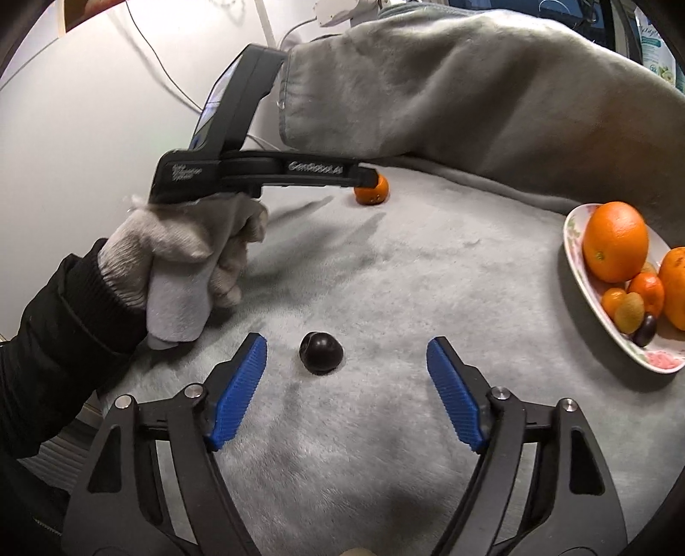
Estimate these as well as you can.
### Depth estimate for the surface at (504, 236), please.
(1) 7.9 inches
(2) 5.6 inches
1

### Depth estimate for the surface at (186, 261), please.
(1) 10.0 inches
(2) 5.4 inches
2

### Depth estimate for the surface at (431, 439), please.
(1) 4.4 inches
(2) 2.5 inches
1

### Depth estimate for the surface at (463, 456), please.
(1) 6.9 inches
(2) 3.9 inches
2

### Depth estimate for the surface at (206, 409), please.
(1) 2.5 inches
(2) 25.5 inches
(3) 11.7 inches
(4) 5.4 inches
1

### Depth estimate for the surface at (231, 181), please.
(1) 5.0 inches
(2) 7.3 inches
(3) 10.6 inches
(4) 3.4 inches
1

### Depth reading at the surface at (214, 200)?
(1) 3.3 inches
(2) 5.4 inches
2

